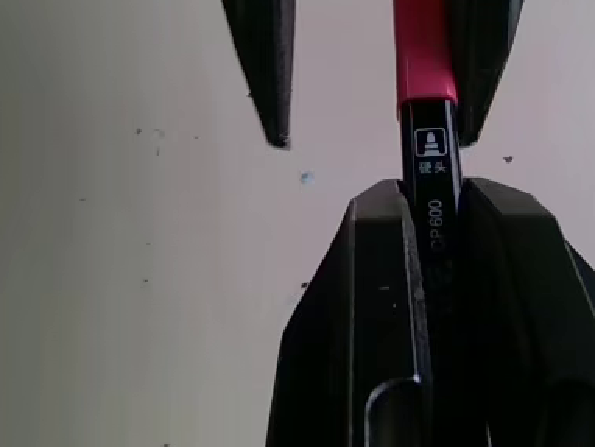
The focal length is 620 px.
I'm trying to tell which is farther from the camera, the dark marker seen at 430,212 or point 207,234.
point 207,234
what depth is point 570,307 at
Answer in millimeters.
62 millimeters
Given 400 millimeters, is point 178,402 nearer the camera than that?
yes
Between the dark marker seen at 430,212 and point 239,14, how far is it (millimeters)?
46 millimeters
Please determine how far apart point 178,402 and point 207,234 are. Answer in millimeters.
48 millimeters
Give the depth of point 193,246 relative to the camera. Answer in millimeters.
185 millimeters
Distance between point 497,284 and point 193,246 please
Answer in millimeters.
128 millimeters
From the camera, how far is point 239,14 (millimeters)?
102 millimeters
